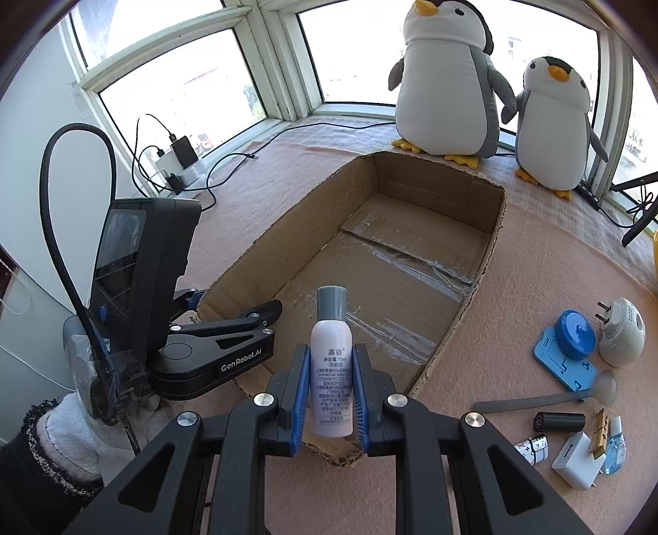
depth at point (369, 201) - 30 cm.
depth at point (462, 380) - 17 cm.
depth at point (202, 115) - 44 cm.
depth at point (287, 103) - 54 cm.
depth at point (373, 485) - 14 cm.
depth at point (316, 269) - 26 cm.
